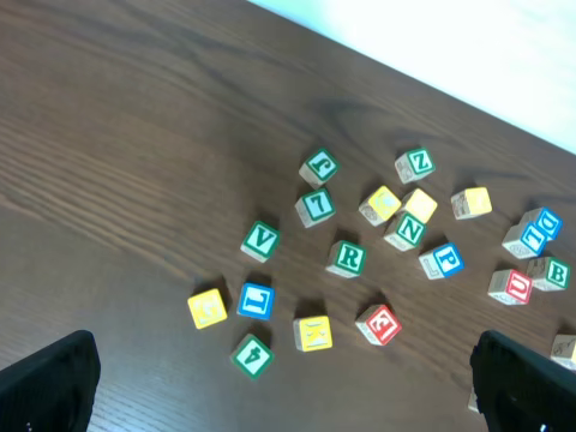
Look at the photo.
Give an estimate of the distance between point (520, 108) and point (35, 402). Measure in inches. 23 in.
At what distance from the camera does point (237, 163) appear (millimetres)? 442 mm.
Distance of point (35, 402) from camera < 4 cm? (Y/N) N.
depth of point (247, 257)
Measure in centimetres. 42 cm.
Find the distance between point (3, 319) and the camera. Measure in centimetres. 36 cm.
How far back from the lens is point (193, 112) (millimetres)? 447 mm.
